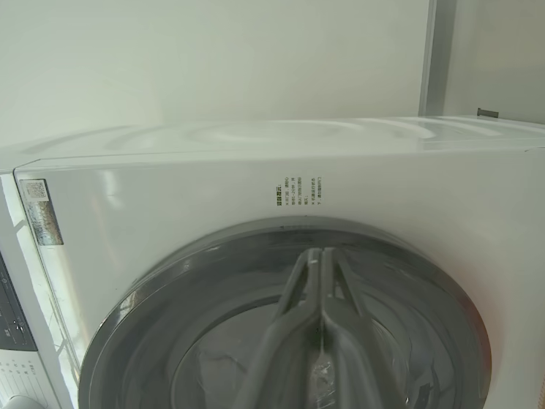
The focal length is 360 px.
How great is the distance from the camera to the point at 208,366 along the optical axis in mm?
444

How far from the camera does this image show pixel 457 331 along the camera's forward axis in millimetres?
380

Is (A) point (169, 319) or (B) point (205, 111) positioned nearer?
(A) point (169, 319)

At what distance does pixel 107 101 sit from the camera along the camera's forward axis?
91.7 cm

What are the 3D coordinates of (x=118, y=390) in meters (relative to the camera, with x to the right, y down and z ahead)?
(-0.172, 0.207, 0.409)

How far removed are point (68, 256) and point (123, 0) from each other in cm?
65.6

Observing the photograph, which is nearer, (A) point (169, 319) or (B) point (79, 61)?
(A) point (169, 319)

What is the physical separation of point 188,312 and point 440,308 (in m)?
0.282

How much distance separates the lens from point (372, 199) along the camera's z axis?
1.253 ft

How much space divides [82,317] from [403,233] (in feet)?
1.226

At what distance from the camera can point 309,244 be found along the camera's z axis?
1.174 feet

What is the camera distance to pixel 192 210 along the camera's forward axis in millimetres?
391

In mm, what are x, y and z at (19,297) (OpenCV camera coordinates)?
(-282, 106, 441)

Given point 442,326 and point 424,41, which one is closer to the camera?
point 442,326

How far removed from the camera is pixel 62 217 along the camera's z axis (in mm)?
407

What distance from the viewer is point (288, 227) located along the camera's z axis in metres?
0.365

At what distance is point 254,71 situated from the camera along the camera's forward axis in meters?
0.897

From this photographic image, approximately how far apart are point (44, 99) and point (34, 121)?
5.5 cm

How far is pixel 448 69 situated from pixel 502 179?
0.637 meters

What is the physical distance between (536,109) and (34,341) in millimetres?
841

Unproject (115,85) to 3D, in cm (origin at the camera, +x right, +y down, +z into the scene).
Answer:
(-34.4, -26.0, 90.8)
